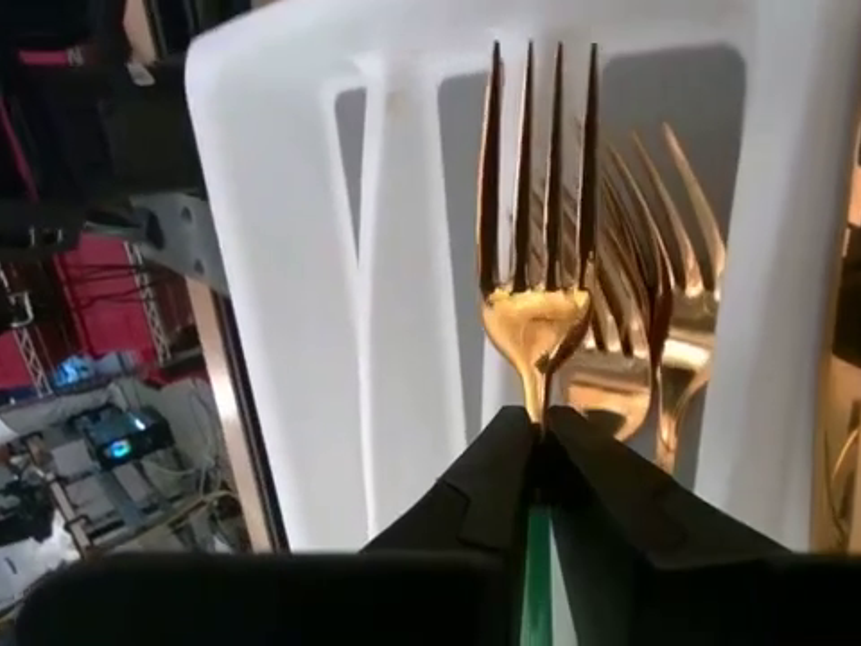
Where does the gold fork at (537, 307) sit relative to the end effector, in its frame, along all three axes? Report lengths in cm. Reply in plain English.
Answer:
0.3 centimetres to the left, 2.5 centimetres up and 0.2 centimetres back to get there.
